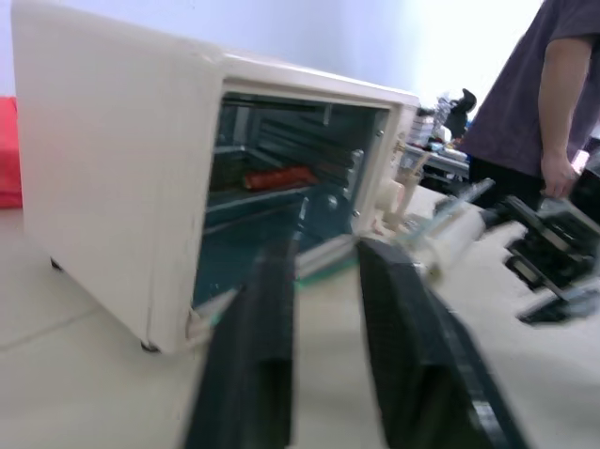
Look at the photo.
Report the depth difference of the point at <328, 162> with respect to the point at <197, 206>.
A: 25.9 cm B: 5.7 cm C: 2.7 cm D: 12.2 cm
A
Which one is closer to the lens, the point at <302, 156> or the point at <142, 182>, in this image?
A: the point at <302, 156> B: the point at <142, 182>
B
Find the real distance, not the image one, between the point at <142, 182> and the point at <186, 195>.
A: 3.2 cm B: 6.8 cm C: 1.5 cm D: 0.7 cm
A
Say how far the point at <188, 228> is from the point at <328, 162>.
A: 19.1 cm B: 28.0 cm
B
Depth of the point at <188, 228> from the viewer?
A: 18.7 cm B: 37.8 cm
A
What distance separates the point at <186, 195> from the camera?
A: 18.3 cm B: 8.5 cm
A
